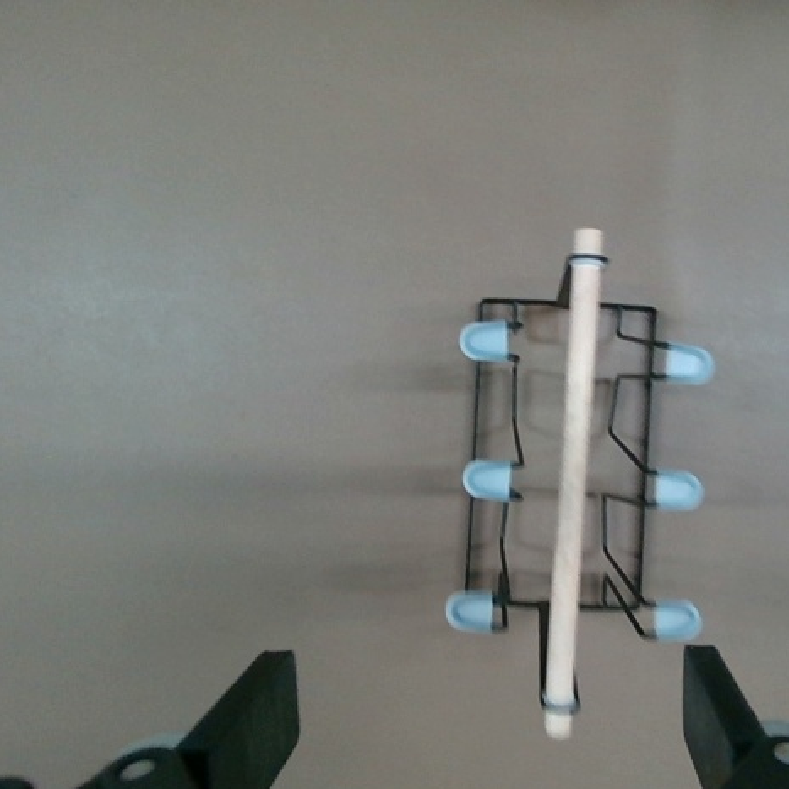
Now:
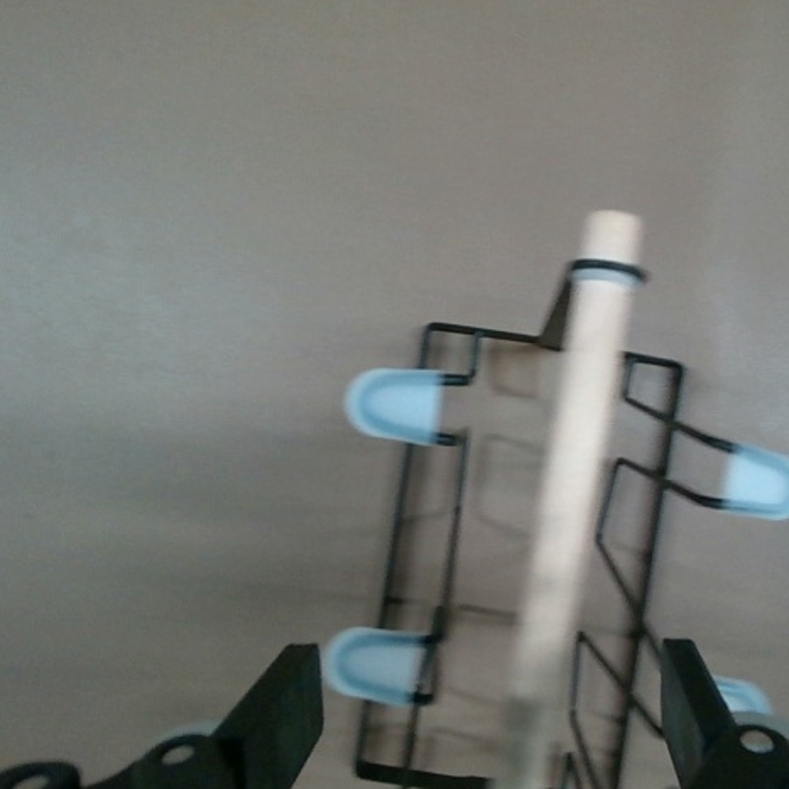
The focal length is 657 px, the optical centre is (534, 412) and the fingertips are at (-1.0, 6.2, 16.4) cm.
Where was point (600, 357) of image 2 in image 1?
[590, 318]
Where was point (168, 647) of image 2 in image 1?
[333, 533]
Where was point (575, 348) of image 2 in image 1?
[575, 312]
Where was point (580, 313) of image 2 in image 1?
[576, 287]
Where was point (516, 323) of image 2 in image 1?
[539, 292]
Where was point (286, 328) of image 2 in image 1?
[386, 313]
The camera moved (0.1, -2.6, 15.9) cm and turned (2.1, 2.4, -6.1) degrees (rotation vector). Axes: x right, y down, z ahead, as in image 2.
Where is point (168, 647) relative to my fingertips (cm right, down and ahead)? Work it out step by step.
In image 1: (333, 533)
Lens distortion: small
Corrected for the turn = (333, 533) rotated by (-2.1, -2.4, 6.1) degrees = (288, 536)
Shift in x = 288 − 168 = 120 px
Pixels from centre = 288 − 534 = -246 px
Depth = (focal length × move right − pixels from centre × move ahead) ÷ shift = (657 × 0.1 − (-246) × 15.9) ÷ 120 = (65.7 − (-3911.4)) ÷ 120 = 3977.1 ÷ 120 = 33.1 cm
Right of the camera ≈ -18.6 cm
Down from the camera ≈ 12.0 cm
From the fingertips = (right, down, depth) − fingertips = (-18.6, 12.0, 33.1) − (-1.0, 6.2, 16.4) = (-17.6, 5.8, 16.7) cm
Would closing now pinch that exact spot? no
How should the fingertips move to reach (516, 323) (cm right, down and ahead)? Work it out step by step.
In image 1: (539, 292)
Lens distortion: small
Corrected for the turn = (539, 292) rotated by (-2.1, -2.4, 6.1) degrees = (523, 316)
Shift in x = 523 − 516 = 7 px, too small to triangulate
Estimated depth ≈ 33.3 cm
Right of the camera = (x − centre x) × depth ÷ focal length = (516 − 534) × 33.3 ÷ 657 = -0.9 cm
Down from the camera = (y − centre y) × depth ÷ focal length = (323 − 412) × 33.3 ÷ 657 = -4.5 cm
From the fingertips = (right, down, depth) − fingertips = (-0.9, -4.5, 33.3) − (-1.0, 6.2, 16.4) = (0.1, -10.7, 16.9) cm
Would closing now pinch that exact spot? no
